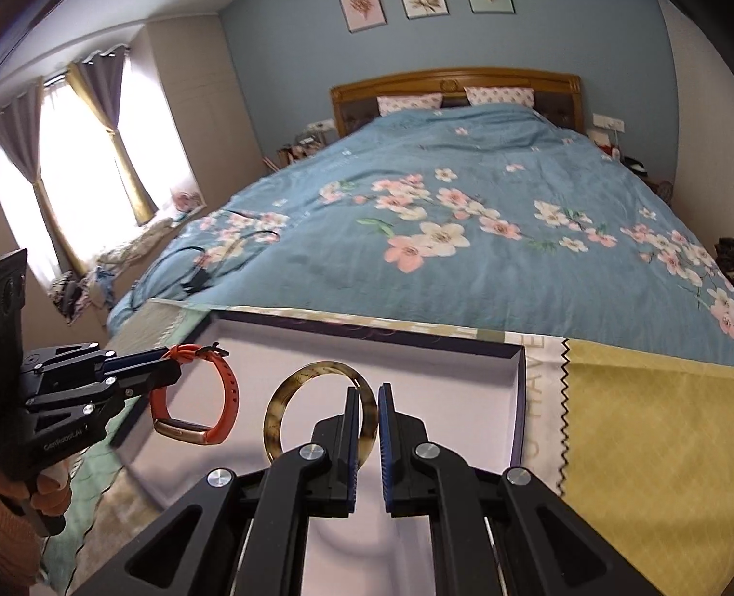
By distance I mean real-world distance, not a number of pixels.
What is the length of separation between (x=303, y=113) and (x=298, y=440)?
264.9 centimetres

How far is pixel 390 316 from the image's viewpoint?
15.44 inches

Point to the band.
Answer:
(230, 394)

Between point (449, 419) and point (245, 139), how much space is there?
2.930m

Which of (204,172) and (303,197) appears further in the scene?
(204,172)

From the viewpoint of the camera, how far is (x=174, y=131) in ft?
5.543

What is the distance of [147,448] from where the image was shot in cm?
19.2

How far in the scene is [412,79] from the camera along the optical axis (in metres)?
1.621

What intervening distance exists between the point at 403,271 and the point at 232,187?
247.9 cm

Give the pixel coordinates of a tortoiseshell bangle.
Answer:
(280, 404)

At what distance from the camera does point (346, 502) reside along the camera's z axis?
0.057 meters

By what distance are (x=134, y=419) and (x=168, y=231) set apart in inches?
86.20

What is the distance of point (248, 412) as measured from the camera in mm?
211

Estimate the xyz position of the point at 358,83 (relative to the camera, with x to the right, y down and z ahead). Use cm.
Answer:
(-6.1, -160.6, 178.1)

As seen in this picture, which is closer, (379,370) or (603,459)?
(603,459)

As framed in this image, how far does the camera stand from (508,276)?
38.0 centimetres

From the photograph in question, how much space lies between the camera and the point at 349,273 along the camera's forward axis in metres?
0.452

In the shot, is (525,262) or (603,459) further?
(525,262)

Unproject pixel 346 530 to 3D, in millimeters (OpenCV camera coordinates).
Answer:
(-12, 132, 131)

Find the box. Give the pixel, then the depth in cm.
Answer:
(519, 408), 14.7 cm
